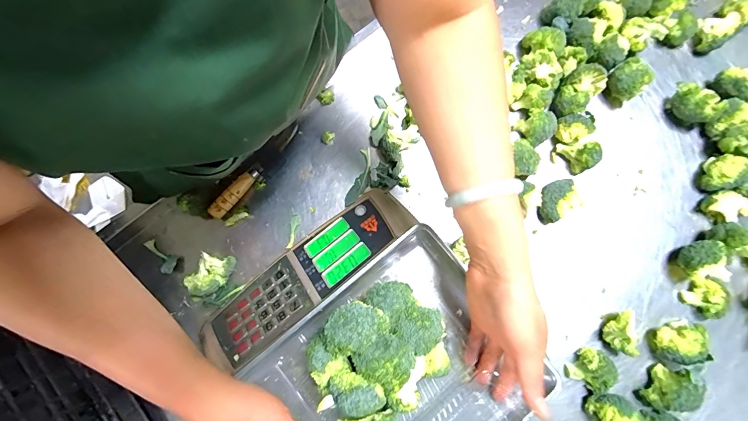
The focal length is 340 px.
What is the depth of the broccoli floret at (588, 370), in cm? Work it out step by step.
Opposite edges: (575, 353), (618, 380)
Physical size ~ 6.9 cm
Size in the image = sqrt((618 - 575)**2 + (380 - 353)**2) = 51 px
Depth = focal length * physical size / size in the image = 340 * 6.9 / 51 = 46.0 cm
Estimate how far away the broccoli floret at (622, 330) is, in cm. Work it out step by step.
Opposite edges: (630, 309), (630, 356)
Physical size ~ 6.5 cm
Size in the image = 356 - 309 = 47 px
Depth = focal length * physical size / size in the image = 340 * 6.5 / 47 = 47.0 cm
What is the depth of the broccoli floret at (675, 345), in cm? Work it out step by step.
Opposite edges: (647, 341), (709, 342)
Physical size ~ 8.6 cm
Size in the image = sqrt((709 - 647)**2 + (342 - 341)**2) = 62 px
Depth = focal length * physical size / size in the image = 340 * 8.6 / 62 = 47.2 cm
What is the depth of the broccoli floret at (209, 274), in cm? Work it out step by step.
Opposite edges: (229, 255), (200, 297)
Physical size ~ 7.7 cm
Size in the image = sqrt((229 - 200)**2 + (297 - 255)**2) = 51 px
Depth = focal length * physical size / size in the image = 340 * 7.7 / 51 = 51.3 cm
